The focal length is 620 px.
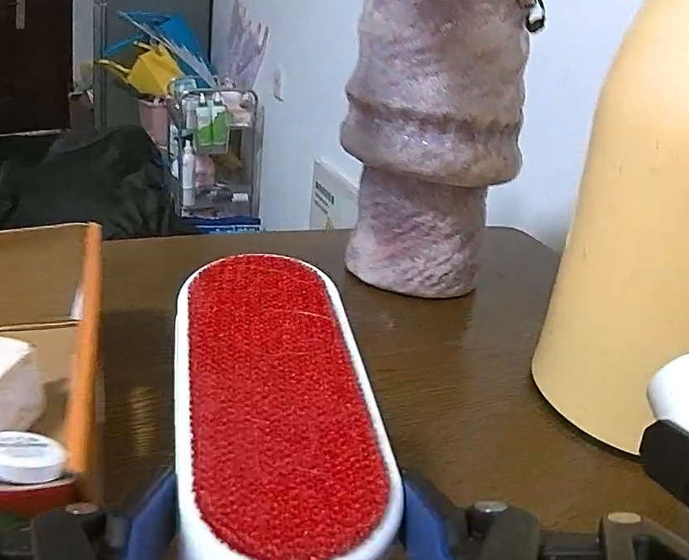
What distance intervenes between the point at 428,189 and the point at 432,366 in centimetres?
12.9

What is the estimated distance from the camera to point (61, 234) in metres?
0.35

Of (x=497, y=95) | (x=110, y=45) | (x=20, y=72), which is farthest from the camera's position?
(x=20, y=72)

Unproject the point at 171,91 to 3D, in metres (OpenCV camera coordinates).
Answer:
(-0.609, -0.687, 2.091)

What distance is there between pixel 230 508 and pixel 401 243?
1.143 ft

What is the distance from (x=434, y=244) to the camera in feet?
1.47

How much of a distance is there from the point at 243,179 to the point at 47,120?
2.97 m

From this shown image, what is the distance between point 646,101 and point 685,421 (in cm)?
16.9

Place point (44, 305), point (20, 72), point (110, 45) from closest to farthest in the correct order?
point (44, 305) < point (110, 45) < point (20, 72)

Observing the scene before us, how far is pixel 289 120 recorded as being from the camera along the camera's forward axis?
167.4 cm

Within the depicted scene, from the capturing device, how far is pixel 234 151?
1.90 m

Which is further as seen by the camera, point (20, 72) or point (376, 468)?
point (20, 72)

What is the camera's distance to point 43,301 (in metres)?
0.36

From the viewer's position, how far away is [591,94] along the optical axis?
0.63 m

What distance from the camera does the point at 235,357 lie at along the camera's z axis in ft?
0.54

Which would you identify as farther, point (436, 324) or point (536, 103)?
point (536, 103)

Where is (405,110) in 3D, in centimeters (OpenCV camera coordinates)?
(4.2, -11.3, 40.1)

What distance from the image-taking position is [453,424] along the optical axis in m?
0.33

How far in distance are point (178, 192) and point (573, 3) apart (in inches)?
59.89

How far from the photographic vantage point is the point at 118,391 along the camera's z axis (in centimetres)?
31.9

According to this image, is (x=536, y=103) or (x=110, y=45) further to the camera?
(x=110, y=45)

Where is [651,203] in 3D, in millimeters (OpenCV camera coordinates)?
(153, -40, 279)

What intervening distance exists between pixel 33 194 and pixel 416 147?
1.19m
